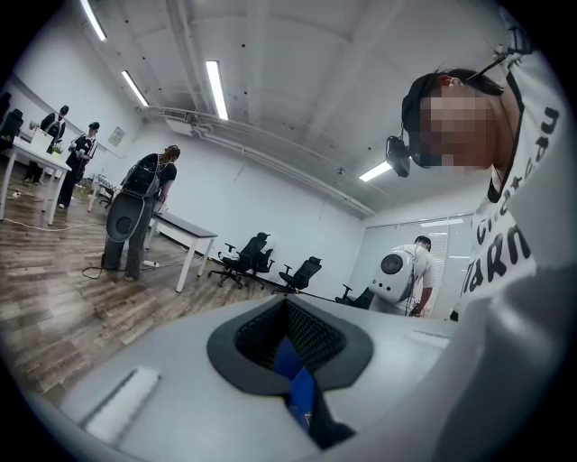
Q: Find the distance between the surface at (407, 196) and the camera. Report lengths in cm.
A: Estimated at 253 cm.
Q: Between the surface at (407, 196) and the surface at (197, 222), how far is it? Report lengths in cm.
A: That's roughly 519 cm.
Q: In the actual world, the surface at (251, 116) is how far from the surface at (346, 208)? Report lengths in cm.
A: Close to 368 cm.
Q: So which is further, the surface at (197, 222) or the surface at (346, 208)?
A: That's the surface at (346, 208).
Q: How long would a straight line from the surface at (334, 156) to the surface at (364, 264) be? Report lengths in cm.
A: It comes to 305 cm.
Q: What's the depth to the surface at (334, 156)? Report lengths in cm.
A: Roughly 341 cm from the viewpoint.
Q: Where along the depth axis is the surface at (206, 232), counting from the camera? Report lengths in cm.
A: It's roughly 195 cm from the lens.
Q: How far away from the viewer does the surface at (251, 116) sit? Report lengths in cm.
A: That's 286 cm.
